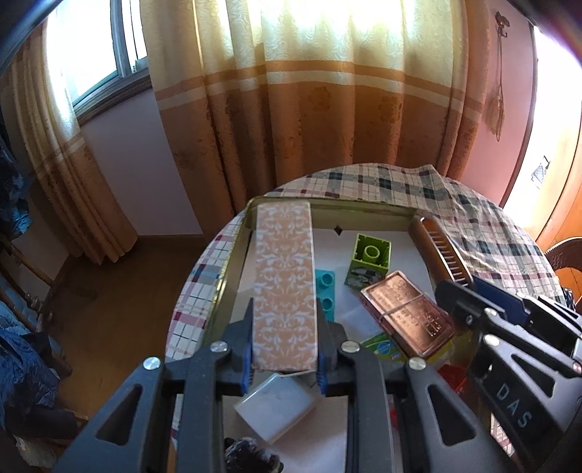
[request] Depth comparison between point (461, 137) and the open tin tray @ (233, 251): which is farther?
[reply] point (461, 137)
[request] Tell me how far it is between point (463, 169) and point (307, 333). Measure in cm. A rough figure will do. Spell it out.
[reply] seventy-three centimetres
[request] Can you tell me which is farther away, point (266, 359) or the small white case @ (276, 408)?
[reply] the small white case @ (276, 408)
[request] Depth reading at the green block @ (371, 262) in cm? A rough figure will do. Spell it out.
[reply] seventeen centimetres
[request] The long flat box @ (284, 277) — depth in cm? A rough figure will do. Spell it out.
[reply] nine centimetres
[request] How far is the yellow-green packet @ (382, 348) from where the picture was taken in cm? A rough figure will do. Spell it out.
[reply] thirteen centimetres
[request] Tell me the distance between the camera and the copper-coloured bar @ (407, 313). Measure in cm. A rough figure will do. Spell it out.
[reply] thirteen centimetres
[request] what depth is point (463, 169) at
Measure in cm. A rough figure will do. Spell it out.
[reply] forty-eight centimetres
